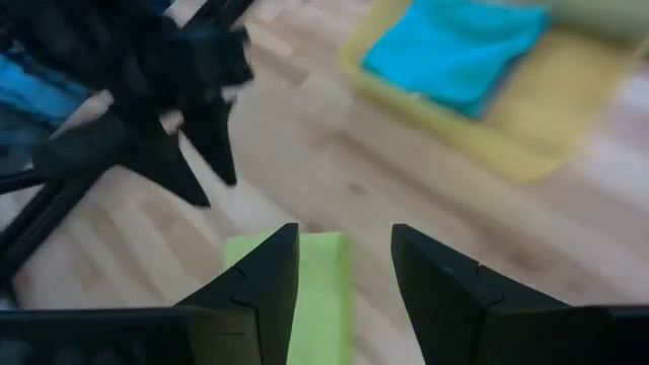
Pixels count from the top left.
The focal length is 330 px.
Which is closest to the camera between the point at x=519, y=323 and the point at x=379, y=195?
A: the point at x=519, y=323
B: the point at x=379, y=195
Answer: A
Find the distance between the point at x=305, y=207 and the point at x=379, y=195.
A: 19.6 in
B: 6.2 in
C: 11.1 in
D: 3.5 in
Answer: D
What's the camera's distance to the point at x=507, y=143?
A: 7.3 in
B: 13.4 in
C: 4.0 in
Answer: B
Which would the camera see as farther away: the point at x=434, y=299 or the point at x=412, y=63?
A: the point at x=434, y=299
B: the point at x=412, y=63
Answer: B
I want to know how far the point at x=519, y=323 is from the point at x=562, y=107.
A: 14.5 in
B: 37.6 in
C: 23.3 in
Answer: A
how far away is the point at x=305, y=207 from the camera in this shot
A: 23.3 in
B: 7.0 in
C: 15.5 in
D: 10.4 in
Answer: C
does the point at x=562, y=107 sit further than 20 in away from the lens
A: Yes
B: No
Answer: B
